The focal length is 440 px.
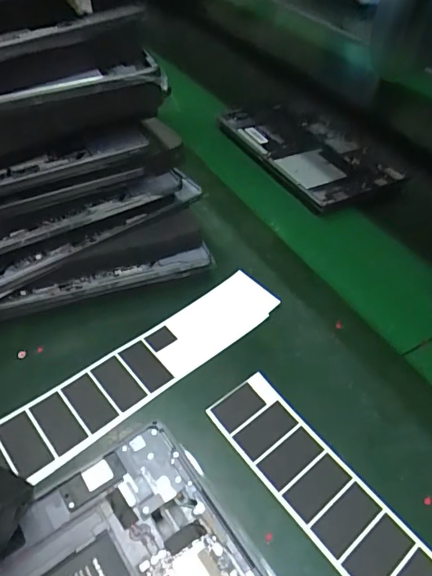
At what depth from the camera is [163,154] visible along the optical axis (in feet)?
1.276

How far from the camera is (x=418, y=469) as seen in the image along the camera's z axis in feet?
1.068

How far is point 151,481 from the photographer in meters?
0.290

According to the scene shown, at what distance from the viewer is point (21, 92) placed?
299 millimetres

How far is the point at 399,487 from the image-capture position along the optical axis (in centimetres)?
32.1

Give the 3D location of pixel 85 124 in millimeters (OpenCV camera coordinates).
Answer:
(-97, -122, 329)

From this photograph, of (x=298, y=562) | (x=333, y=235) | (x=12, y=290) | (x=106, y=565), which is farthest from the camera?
(x=333, y=235)

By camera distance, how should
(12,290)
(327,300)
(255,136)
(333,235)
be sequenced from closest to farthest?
(12,290) < (327,300) < (333,235) < (255,136)

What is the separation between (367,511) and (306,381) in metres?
0.105

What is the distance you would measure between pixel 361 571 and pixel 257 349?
0.578ft

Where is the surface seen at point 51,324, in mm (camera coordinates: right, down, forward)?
(-146, 33, 392)

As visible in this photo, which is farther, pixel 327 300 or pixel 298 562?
pixel 327 300

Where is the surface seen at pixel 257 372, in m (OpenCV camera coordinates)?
(0.035, 0.071, 0.372)

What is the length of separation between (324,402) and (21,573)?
237 mm

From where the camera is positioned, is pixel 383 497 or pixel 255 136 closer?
pixel 383 497

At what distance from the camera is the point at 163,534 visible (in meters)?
0.270

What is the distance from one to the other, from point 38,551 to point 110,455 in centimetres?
6.6

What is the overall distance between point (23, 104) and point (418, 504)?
390 mm

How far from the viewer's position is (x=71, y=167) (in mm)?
346

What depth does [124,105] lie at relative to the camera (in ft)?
1.078

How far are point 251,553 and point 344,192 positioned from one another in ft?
1.433

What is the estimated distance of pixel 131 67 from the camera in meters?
0.325

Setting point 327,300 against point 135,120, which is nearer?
point 135,120
